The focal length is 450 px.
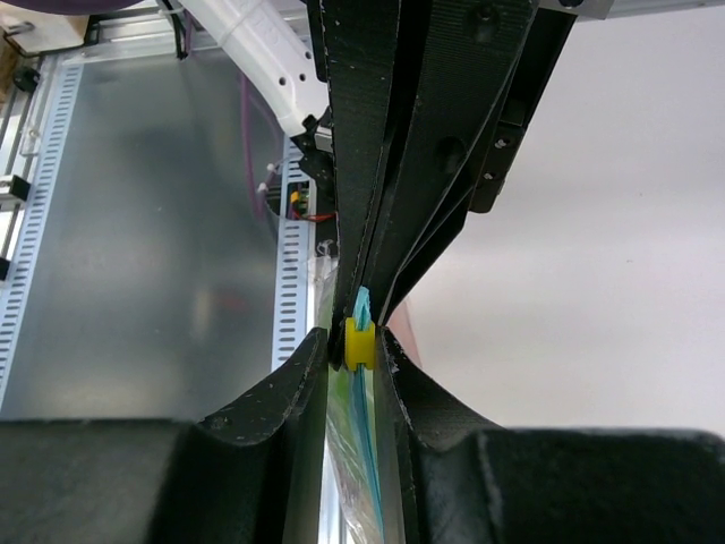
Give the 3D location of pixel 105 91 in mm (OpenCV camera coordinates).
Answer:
(-403, -290, 689)

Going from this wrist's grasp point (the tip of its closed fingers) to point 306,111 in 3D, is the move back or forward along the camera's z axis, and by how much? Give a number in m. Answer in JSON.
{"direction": "forward", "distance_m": 0.268}

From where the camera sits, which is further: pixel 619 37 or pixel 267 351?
pixel 619 37

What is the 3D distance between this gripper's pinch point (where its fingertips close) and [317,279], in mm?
394

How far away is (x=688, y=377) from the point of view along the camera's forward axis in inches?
17.67

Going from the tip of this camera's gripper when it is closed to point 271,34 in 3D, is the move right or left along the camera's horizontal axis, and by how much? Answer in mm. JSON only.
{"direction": "left", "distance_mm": 77}

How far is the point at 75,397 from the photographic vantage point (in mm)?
531

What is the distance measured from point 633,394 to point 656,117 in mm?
345

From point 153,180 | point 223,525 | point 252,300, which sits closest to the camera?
point 223,525

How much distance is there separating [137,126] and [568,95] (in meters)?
0.610

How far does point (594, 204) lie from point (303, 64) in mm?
365

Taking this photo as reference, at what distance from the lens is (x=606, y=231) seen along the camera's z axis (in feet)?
1.668

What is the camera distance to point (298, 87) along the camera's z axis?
41.0 cm

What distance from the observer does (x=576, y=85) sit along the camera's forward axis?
57.7cm

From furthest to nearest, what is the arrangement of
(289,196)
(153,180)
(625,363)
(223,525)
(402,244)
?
(153,180)
(289,196)
(625,363)
(402,244)
(223,525)

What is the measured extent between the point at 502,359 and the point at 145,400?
413 mm

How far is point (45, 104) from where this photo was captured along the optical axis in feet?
2.287

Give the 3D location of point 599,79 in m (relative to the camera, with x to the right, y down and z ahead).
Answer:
(0.311, -0.256, 0.575)

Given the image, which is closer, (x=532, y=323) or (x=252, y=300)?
(x=532, y=323)

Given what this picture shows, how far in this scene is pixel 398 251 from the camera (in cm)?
13.8

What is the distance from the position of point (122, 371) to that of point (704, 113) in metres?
0.777

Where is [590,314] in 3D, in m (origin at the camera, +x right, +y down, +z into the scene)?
(0.249, 0.042, 0.482)

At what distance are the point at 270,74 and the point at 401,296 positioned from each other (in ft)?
1.042

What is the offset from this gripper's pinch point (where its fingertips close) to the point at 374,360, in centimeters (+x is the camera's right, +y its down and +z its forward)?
(0.7, 0.5, -1.9)

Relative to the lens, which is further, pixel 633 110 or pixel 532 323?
pixel 633 110

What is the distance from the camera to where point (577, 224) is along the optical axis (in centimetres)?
51.6

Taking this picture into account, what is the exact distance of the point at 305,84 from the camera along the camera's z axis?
412 mm
